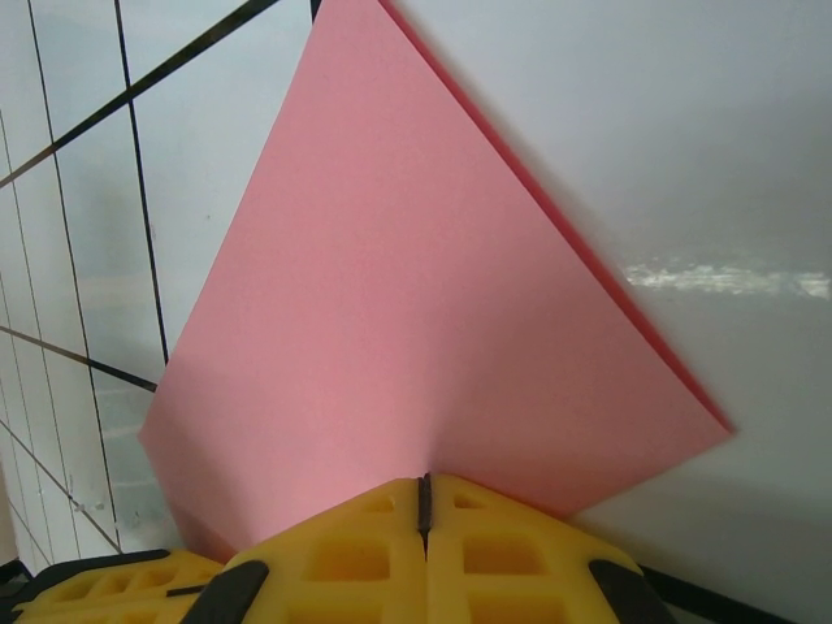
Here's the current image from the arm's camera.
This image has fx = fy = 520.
distance, fingertips to the pink sheet at [399, 319]:
3 centimeters.
